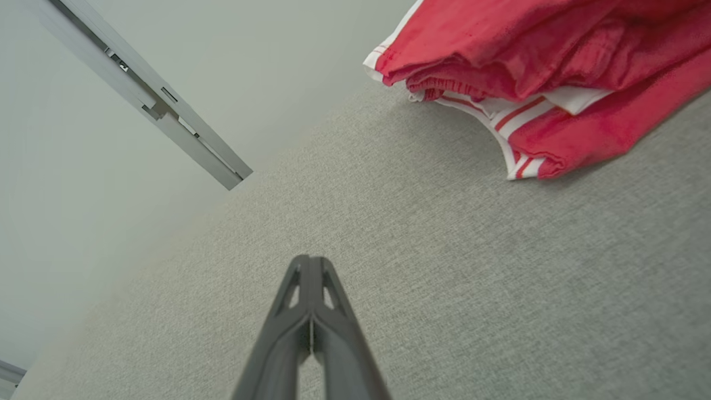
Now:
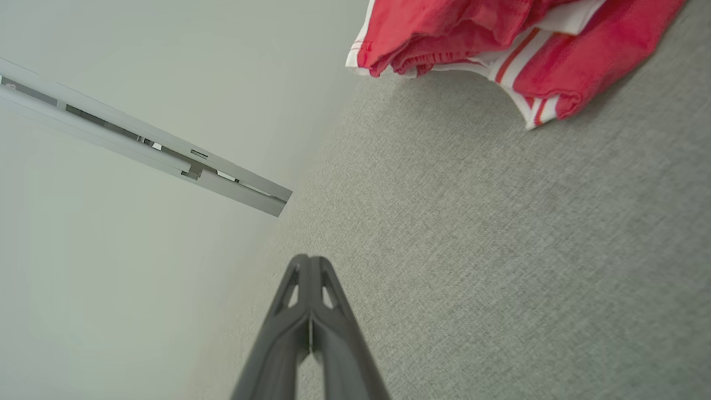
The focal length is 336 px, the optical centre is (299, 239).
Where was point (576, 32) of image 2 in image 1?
[574, 112]
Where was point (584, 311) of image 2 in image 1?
[514, 342]
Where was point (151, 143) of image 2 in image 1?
[119, 61]
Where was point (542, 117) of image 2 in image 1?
[524, 172]
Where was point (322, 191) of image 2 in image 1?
[292, 175]
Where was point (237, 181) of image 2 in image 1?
[196, 135]
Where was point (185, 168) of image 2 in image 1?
[148, 103]
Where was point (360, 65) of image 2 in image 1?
[376, 69]
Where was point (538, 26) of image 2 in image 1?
[546, 96]
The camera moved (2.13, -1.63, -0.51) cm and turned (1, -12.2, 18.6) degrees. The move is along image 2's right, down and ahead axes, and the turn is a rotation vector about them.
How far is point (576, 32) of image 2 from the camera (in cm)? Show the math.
Match in image 1: (574, 112)
Lens distortion: too large to triangulate
Depth ≈ 13.7 cm
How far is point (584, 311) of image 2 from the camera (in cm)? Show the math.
Match in image 1: (514, 342)
Lens distortion: small
Without the rotation = (514, 342) rotated by (-1, 12.2, -18.6) degrees = (663, 267)
Parallax in x = 663 - 584 = 79 px
Pixels from centre = 663 - 299 = 364 px
Depth = (focal length · move right - pixels from centre · move ahead) / parallax = (336 · 2.13 - 364 · (-0.51)) / 79 = (715.68 - (-185.64)) / 79 = 901.32 / 79 = 11.4 cm
